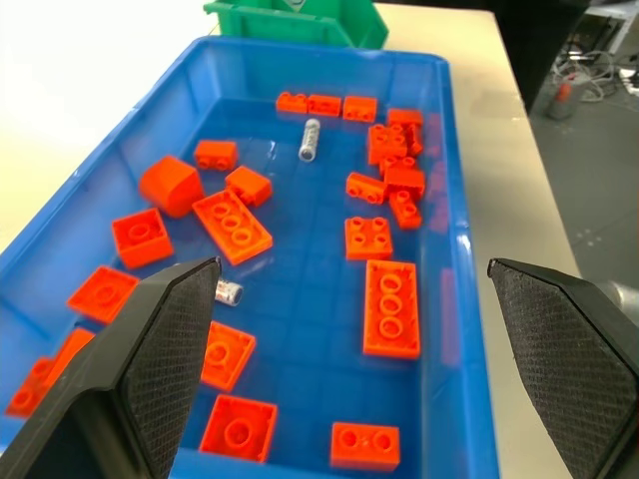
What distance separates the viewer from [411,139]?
1.052 ft

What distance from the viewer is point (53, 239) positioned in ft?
0.656

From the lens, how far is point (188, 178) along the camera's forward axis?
0.258 m

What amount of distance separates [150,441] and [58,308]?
180mm

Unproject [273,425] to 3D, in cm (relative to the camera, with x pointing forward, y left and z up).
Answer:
(17.3, 2.0, -8.1)

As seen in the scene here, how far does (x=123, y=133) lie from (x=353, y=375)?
0.203m

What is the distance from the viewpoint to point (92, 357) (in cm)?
5.9

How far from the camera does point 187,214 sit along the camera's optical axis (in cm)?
27.0

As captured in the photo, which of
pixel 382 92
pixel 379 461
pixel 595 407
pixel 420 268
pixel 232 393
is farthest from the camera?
pixel 382 92

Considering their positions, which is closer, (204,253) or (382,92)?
(204,253)

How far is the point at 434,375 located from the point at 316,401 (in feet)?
0.194

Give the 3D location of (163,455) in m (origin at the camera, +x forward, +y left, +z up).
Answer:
(0.067, 0.027, -0.037)

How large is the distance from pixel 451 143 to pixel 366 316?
0.419 feet

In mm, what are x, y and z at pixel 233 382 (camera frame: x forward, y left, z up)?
(190, 42, -68)

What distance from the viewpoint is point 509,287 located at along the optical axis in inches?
3.57

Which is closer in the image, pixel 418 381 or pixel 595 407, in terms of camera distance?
pixel 595 407

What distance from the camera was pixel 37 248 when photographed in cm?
19.1

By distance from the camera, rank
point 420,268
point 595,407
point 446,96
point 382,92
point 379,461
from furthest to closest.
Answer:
point 382,92, point 446,96, point 420,268, point 379,461, point 595,407

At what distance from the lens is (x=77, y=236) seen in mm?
215

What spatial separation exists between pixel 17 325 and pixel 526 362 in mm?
212

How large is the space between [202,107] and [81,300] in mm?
206

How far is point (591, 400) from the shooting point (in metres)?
0.063

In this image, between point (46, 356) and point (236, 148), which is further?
point (236, 148)
